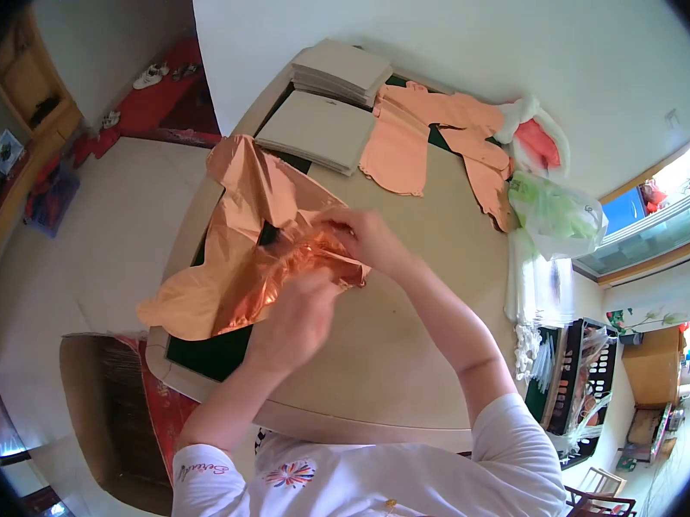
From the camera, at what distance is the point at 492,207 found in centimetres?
54.7

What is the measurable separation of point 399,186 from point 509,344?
0.414 meters

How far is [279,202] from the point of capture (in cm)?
41.8

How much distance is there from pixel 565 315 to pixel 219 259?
30.89 inches

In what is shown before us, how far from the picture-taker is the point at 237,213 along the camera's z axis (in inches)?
16.86

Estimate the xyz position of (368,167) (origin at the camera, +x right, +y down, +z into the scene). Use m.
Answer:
(0.047, -0.181, 0.505)

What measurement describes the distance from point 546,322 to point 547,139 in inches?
22.51

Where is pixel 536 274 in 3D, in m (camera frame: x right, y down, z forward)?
(0.453, 0.040, 0.508)

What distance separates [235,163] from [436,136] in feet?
1.554

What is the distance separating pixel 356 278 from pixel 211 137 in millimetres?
1269

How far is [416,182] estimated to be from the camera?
0.517m

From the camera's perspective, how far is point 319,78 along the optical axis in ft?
1.642

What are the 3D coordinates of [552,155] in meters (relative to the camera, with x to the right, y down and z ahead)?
(0.656, -0.326, 0.598)

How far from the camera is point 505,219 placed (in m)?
0.555

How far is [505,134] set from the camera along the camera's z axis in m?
0.620

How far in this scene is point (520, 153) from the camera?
603 mm

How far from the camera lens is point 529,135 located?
609 mm
